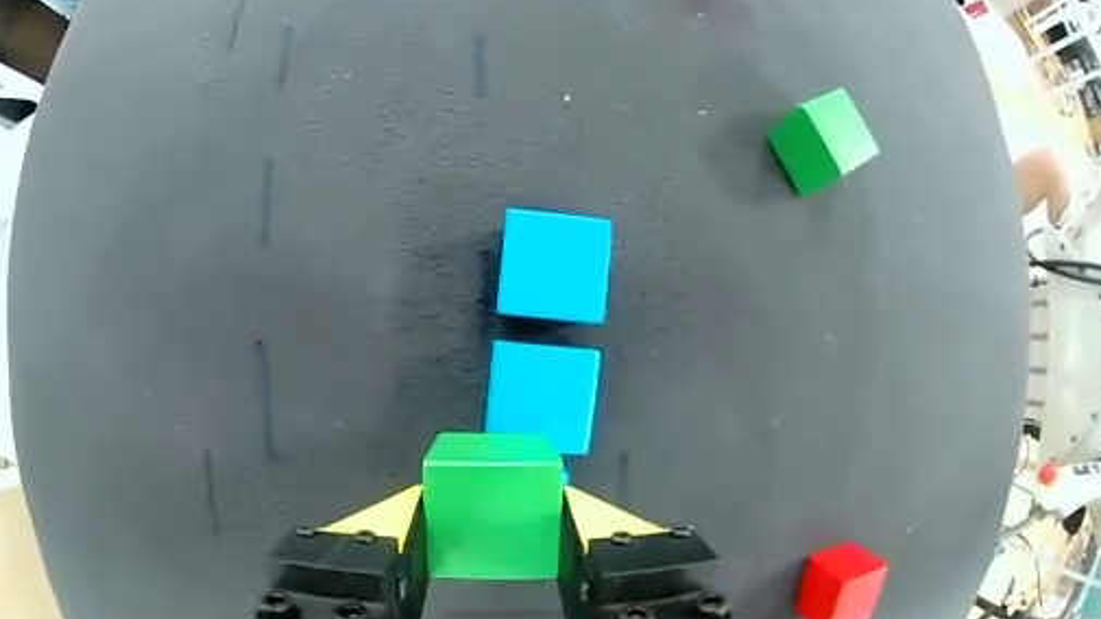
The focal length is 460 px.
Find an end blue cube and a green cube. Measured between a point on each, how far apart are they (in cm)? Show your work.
End blue cube: at (554, 260), depth: about 12.5 cm
Green cube: at (823, 140), depth: about 12.3 cm
Difference in the image plane: about 11.1 cm
Depth difference = 12.5 - 12.3 = 0.2 cm
Total distance = sqrt(difference in the image plane^2 + depth difference^2) = sqrt(11.1^2 + 0.2^2) = 11.1 cm
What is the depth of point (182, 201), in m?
0.16
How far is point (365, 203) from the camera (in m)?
0.16
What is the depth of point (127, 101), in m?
0.16
